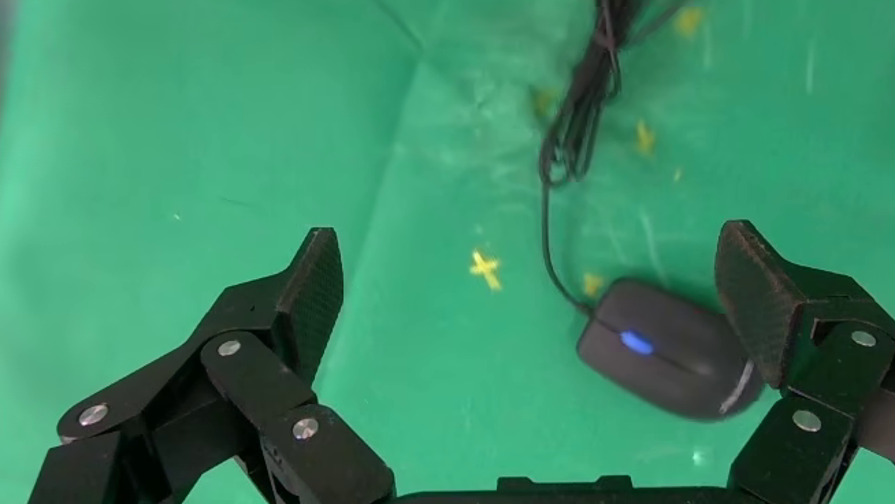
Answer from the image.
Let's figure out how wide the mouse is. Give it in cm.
Somewhere near 5.5 centimeters.
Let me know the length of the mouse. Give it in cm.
9.1 centimeters, roughly.
